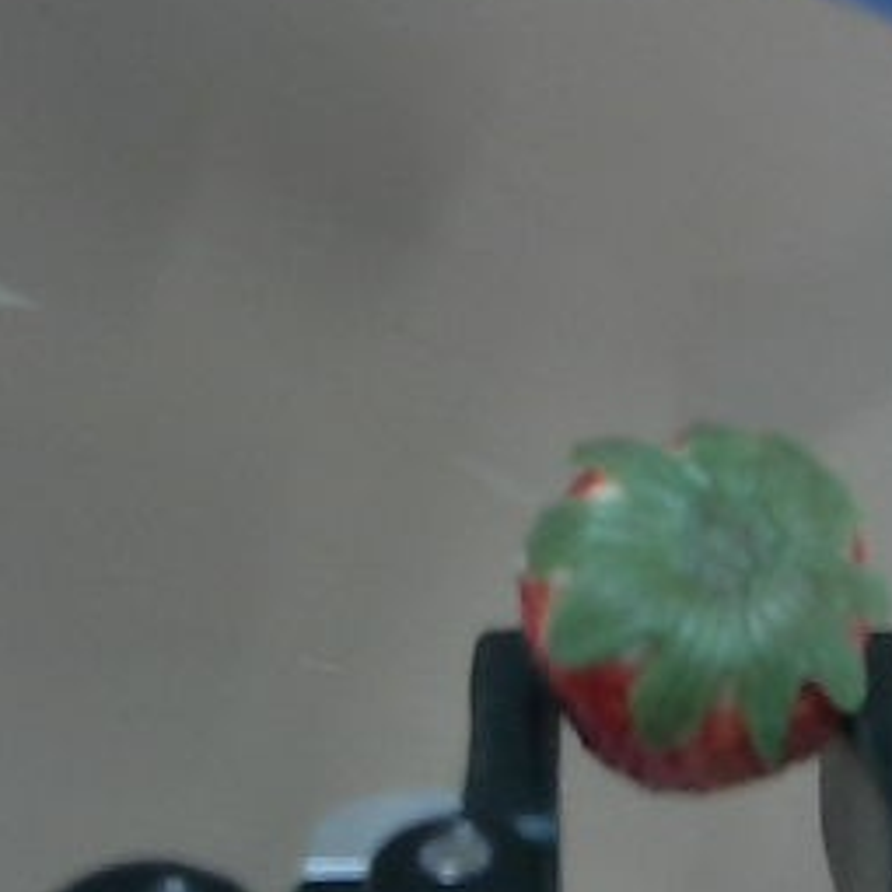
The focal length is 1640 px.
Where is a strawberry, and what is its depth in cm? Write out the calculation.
Position in the image: (701, 599)
Endpoints: (522, 608), (886, 608)
Apparent size = 886 - 522 = 364 px
Actual size ≈ 3.1 cm
Depth = focal length × actual size / apparent size = 1640 × 3.1 / 364 = 14.0 cm
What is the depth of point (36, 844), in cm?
21.7
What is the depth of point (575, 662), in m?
0.132
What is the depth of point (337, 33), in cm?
17.3
